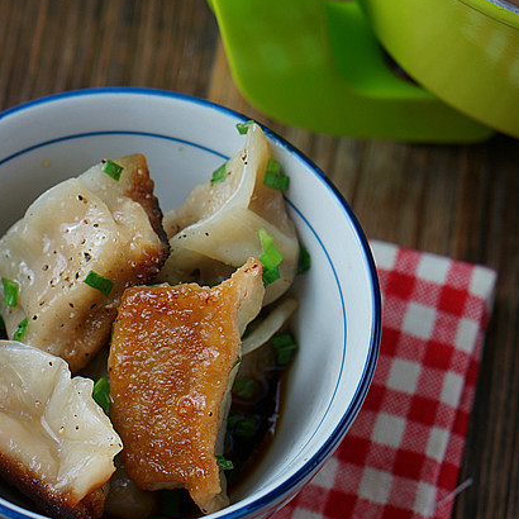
Query: which is nearer, the spot at <295, 57> or the spot at <118, 276>
Format: JSON
Result: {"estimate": "spot at <118, 276>"}
Query: how far away is the fried dumpling at <180, 380> from the camera in this shot
Report lengths in m. No need to be exact. Format: JSON
Result: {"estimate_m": 0.37}
Query: Give me the direct distance from the spot at <327, 503> to the fried dumpling at <180, 380>. Report lengths in m. No need to be exact. Format: JSON
Result: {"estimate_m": 0.09}
Query: Has the spot at <205, 255> got more than 0.2 meters of space between it and the camera? Format: JSON
Result: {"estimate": true}
Query: Determine whether the spot at <327, 503> is located at a distance greater than 0.2 meters from the camera. Format: JSON
Result: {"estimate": true}
Query: Q: distance between the spot at <295, 57> and the spot at <118, 276> (m)? No need to be exact. Format: JSON
Result: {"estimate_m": 0.11}
